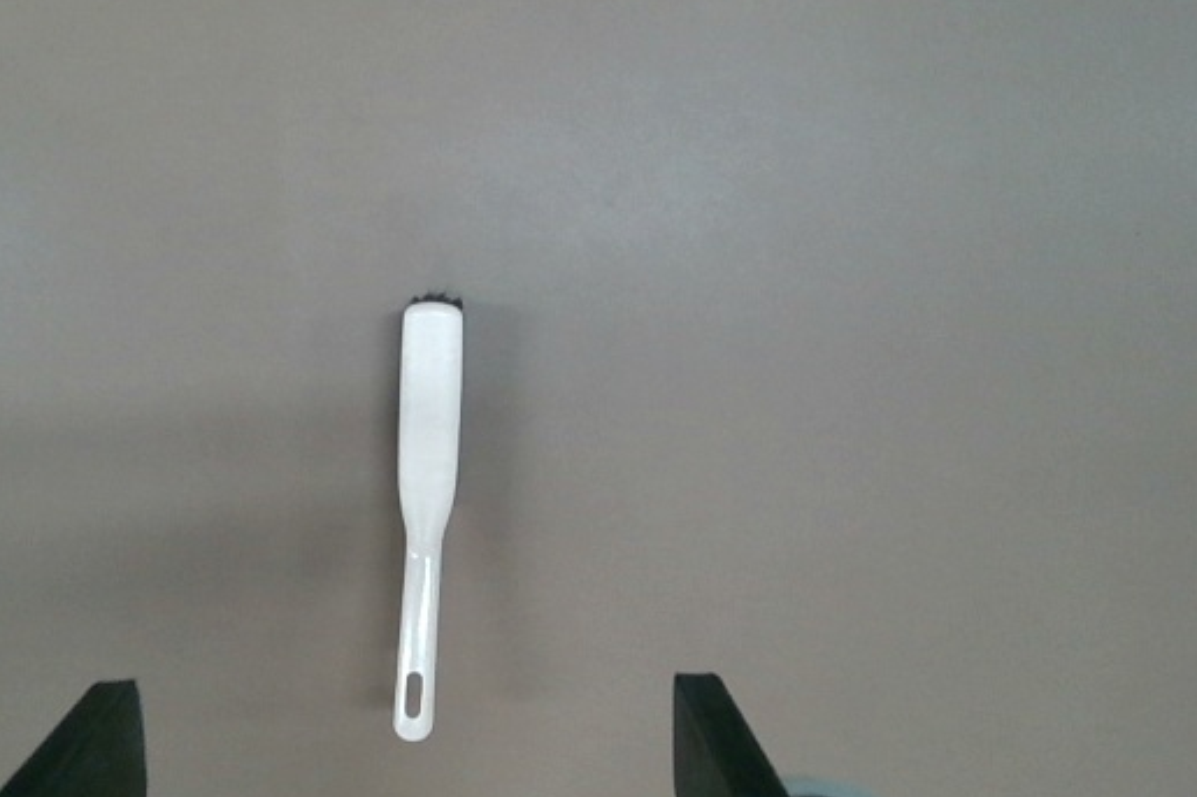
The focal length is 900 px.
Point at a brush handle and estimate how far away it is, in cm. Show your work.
Pixel: (424, 568)
Endpoints: (411, 740), (425, 557)
Size in pixels = sqrt((425 - 411)^2 + (740 - 557)^2) = 184 px
Actual size ≈ 11.5 cm
Distance = focal length * actual size / size in pixels = 900 * 11.5 / 184 = 56.2 cm
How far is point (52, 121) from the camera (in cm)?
61.4
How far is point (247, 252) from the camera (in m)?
0.619
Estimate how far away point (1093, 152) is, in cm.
60.1
